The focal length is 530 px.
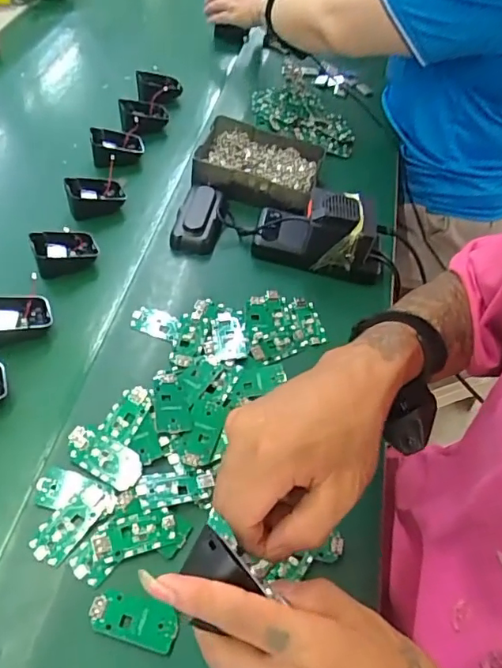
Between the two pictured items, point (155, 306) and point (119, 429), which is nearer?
point (119, 429)

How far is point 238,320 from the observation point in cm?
56.6

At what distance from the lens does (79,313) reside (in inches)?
22.44

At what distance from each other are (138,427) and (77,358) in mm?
124

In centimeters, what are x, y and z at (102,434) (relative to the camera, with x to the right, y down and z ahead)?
(-13.2, 8.9, 46.4)

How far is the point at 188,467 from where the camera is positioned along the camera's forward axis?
46.0cm

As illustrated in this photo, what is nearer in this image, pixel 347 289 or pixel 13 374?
pixel 13 374

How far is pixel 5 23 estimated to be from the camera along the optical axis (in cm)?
98.0

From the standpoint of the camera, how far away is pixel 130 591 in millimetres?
394

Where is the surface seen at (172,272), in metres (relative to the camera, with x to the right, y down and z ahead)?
(-0.090, -0.071, 0.605)

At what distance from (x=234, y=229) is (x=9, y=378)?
0.311 metres

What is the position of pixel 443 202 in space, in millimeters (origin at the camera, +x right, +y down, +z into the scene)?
(312, -214, 862)

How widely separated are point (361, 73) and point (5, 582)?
0.946 metres

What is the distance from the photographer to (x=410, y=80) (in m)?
0.760

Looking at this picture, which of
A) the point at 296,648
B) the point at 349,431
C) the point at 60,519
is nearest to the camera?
the point at 296,648

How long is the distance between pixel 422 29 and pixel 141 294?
1.675 feet

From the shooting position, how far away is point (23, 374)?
509mm

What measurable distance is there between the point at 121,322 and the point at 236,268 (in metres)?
0.160

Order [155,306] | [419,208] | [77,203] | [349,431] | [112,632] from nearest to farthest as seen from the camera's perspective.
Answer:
[349,431] < [112,632] < [155,306] < [77,203] < [419,208]

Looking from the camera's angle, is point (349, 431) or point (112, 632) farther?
point (112, 632)

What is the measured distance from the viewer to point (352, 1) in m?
0.729

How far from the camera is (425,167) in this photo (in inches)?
33.76

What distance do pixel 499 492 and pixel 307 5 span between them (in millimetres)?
703
